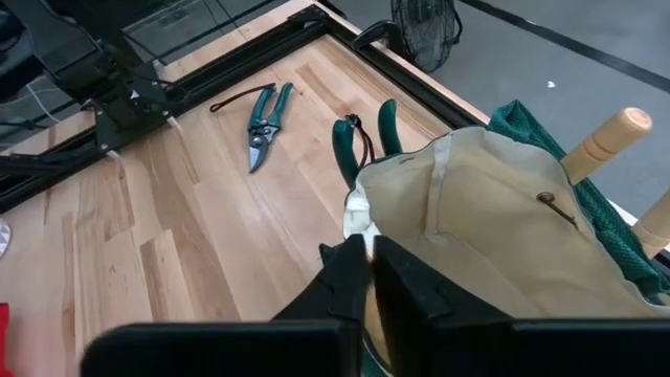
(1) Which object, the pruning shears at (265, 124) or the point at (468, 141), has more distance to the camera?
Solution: pruning shears at (265, 124)
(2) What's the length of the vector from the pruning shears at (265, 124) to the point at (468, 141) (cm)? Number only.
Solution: 33.7
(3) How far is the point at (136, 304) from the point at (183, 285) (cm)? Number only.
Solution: 5.8
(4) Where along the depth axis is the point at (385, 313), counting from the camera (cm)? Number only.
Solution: 8.6
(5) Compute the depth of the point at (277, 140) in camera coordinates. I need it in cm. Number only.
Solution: 48.2
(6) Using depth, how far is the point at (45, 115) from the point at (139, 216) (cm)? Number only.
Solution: 259.8
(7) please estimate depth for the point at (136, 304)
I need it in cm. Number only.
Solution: 38.0
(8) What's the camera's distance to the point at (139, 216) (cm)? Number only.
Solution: 46.0
